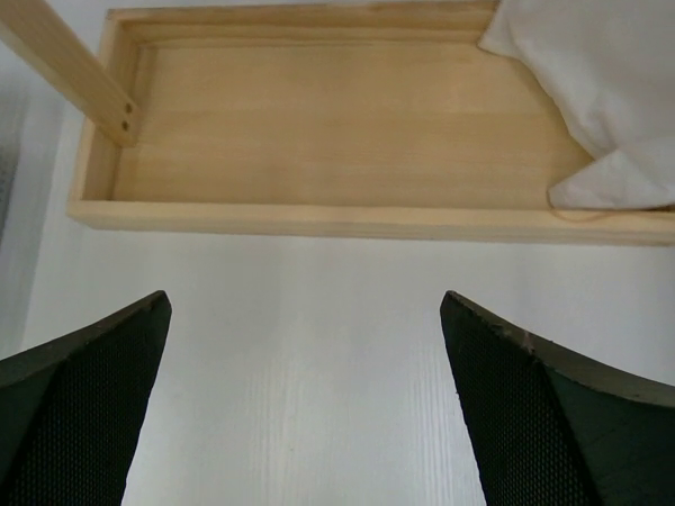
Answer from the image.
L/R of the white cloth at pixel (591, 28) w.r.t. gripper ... right
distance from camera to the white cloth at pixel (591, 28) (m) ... 0.372
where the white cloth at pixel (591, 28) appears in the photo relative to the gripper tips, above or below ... above
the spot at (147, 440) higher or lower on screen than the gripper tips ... lower
